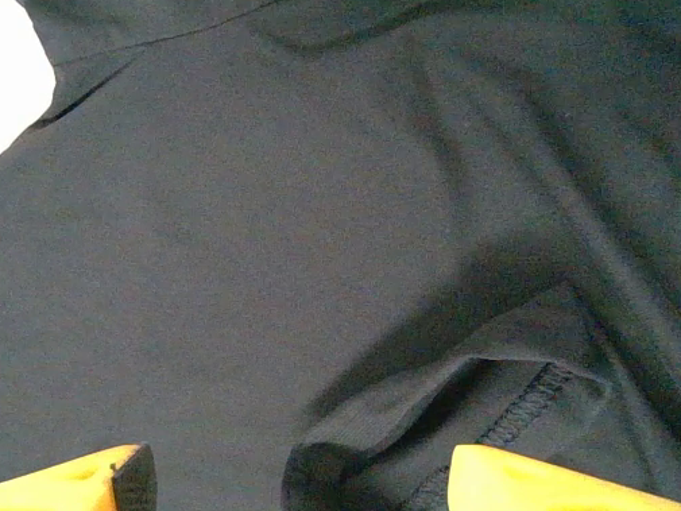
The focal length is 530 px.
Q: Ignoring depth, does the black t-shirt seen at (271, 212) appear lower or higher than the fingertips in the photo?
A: Higher.
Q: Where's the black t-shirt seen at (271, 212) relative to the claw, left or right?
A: left
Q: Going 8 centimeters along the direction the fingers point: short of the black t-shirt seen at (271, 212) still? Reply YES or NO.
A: YES.
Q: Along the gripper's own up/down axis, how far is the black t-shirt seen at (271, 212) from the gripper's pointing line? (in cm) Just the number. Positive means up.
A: 0.6
